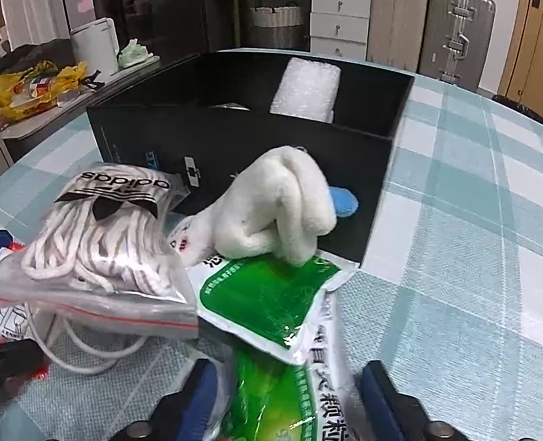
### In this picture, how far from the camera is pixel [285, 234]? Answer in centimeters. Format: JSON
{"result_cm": 12.1}

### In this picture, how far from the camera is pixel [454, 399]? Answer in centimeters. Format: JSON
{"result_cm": 10.4}

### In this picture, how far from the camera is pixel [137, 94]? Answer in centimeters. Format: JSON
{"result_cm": 20.1}

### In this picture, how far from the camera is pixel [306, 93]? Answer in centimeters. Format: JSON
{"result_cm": 12.9}

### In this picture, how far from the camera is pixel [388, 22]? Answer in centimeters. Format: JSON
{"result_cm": 144.2}

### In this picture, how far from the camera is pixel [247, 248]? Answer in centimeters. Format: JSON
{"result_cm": 12.4}

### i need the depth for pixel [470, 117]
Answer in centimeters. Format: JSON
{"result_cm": 33.6}

